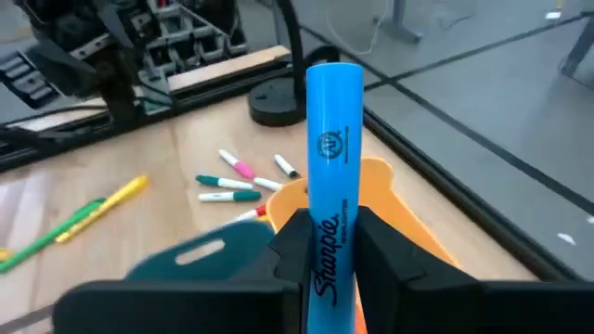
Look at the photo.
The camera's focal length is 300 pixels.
pixel (227,51) z-depth: 218.4cm
depth reading for the blue Sharpie highlighter at (333,167): 8.7cm
pixel (133,141) vs pixel (544,260) closest: Pixel (544,260)
pixel (479,276) camera depth: 30.9cm
pixel (273,249) depth from viewpoint: 7.2cm
